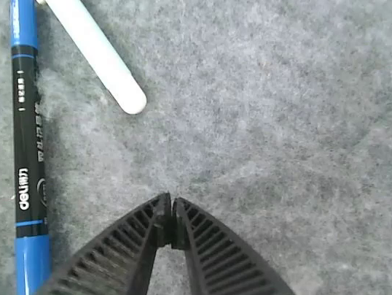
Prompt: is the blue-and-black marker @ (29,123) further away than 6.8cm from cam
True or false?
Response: true

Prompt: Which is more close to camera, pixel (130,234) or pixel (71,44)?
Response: pixel (130,234)

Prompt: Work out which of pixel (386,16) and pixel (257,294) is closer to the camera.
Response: pixel (257,294)

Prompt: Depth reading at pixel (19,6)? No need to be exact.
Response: 15cm

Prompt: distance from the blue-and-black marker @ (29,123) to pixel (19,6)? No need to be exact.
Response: 6cm

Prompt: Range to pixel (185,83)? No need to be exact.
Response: 16cm

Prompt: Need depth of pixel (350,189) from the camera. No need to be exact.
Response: 16cm

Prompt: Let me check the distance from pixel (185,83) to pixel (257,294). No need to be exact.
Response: 11cm

